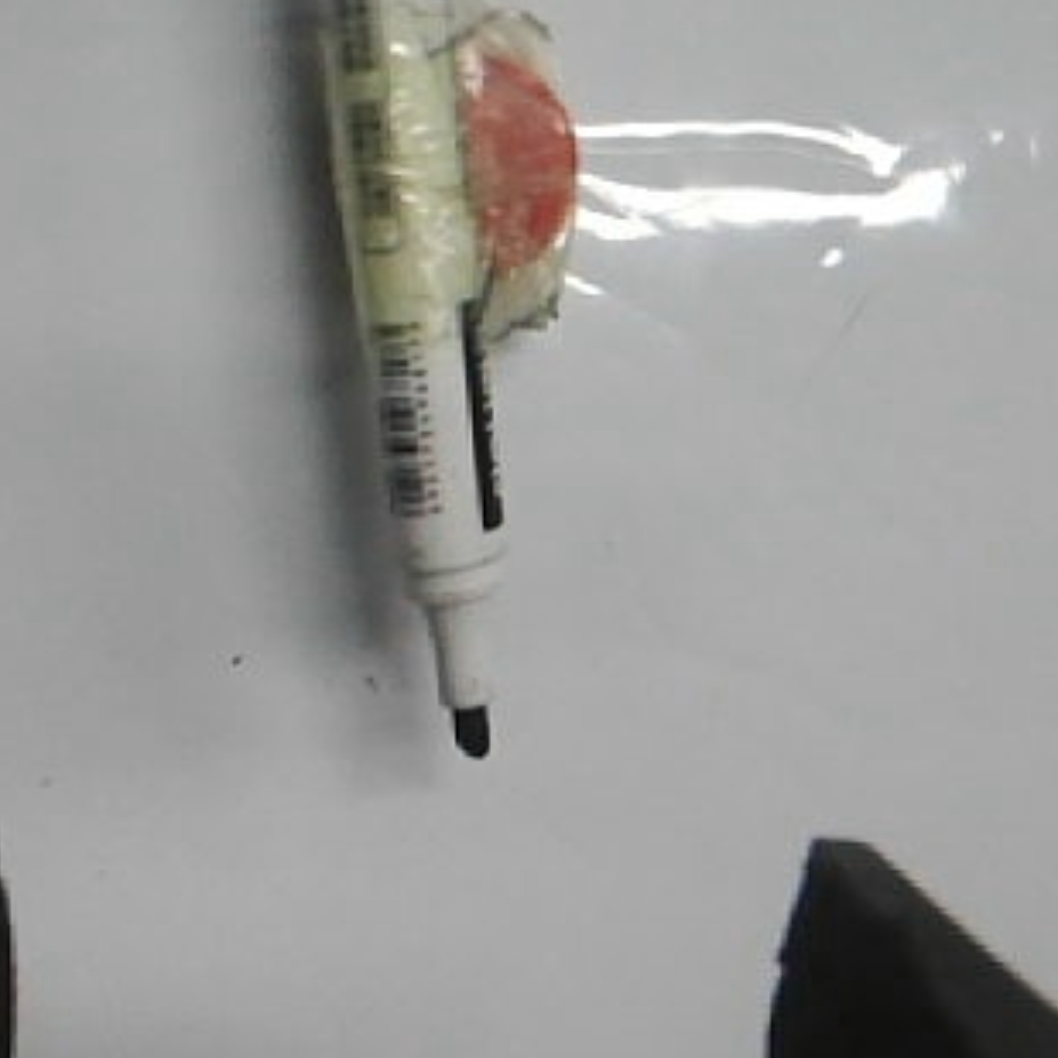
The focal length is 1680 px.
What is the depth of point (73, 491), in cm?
22.6
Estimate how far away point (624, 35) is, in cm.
21.8
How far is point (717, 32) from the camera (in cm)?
21.9
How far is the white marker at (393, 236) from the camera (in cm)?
19.8
